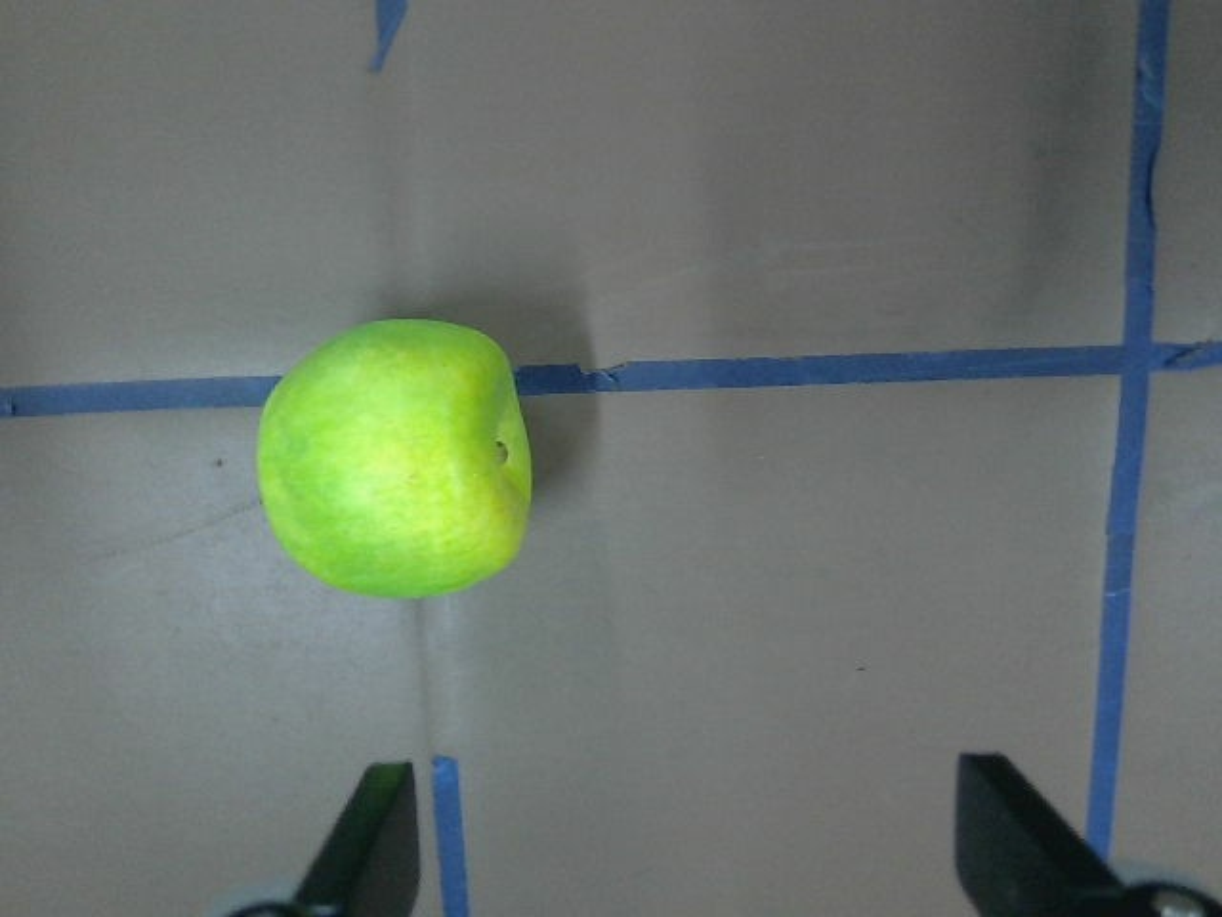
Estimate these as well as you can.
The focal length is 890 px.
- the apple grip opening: 7.8 centimetres
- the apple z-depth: 23.2 centimetres
